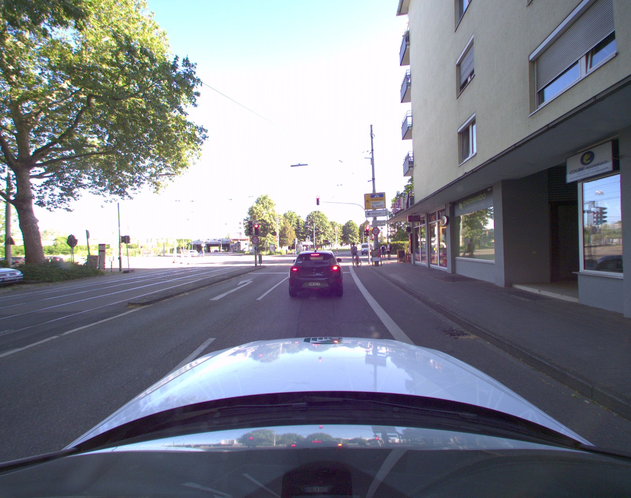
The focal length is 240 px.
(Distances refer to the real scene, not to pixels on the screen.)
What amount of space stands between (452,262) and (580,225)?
5.78 m

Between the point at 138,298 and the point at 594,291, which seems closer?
the point at 594,291

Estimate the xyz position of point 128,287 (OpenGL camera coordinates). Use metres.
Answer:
(-8.13, -1.65, -10.02)

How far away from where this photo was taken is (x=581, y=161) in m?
4.65

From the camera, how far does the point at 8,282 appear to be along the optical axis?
11522mm

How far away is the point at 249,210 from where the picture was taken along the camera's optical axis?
190 feet

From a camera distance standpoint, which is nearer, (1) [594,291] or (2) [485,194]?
(1) [594,291]

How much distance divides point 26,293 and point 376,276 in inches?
579

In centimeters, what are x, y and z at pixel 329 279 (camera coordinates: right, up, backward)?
(30, -95, -709)

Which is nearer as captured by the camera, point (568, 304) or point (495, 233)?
point (568, 304)

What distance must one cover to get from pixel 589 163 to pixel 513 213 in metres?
2.64

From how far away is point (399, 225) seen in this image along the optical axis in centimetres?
4023

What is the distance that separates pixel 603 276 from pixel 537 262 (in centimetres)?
270

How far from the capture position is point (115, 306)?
20.7 ft

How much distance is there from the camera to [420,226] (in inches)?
598

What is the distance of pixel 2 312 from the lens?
6050 mm

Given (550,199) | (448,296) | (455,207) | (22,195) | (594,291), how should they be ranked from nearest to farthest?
(594,291) < (448,296) < (550,199) < (455,207) < (22,195)

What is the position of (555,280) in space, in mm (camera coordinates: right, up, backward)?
(7094, -971, -7103)

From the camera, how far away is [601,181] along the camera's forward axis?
487cm

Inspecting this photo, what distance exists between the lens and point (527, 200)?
6959 millimetres

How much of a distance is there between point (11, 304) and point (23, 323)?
366 centimetres

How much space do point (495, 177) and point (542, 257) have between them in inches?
108

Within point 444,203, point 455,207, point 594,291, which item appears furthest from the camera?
point 444,203
